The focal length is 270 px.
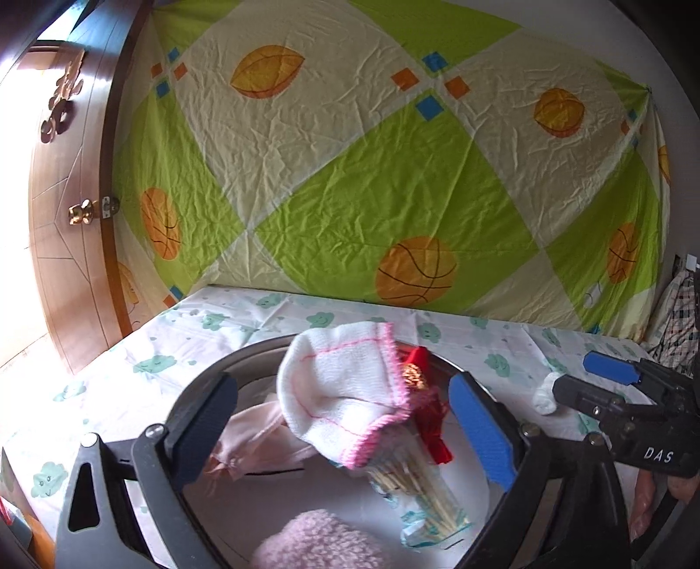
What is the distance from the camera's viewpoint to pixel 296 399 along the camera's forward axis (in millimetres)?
186

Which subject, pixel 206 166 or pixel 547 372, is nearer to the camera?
pixel 547 372

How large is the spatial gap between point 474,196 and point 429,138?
4.73 inches

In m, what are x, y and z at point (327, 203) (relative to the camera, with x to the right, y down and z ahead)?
(-0.024, -0.161, 0.428)

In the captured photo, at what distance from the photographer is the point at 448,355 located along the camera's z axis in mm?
375

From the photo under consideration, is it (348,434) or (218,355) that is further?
(218,355)

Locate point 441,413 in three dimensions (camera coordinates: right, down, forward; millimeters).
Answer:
(85, 98, 204)

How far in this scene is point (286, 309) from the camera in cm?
47.9

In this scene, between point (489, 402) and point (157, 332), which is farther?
point (157, 332)

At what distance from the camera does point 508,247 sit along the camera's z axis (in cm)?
41.2

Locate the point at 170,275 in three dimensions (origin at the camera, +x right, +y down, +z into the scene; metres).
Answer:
(-0.421, -0.057, 0.558)

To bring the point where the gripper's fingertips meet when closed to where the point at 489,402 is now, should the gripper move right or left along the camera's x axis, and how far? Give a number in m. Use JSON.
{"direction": "right", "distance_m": 0.055}

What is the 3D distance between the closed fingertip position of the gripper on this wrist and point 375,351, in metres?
0.049

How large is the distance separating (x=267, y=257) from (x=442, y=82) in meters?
0.454

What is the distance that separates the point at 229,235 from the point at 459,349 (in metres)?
0.461

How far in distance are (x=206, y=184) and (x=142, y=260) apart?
0.318m

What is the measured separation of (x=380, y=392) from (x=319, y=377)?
0.156 ft

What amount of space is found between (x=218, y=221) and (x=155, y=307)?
374 millimetres

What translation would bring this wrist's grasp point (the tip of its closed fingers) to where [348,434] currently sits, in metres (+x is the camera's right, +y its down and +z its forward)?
(0.004, 0.048, 0.019)

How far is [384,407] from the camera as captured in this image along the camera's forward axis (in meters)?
0.162

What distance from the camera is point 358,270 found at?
18.61 inches

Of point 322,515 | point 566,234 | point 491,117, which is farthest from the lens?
point 566,234

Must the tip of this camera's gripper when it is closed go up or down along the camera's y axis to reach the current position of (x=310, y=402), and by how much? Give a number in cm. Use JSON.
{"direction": "down", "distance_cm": 4.3}

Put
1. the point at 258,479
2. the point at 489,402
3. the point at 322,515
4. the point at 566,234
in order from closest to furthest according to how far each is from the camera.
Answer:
the point at 489,402, the point at 322,515, the point at 258,479, the point at 566,234

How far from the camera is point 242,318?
1.429 ft

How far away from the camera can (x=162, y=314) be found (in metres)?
0.412

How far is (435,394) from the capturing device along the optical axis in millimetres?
217
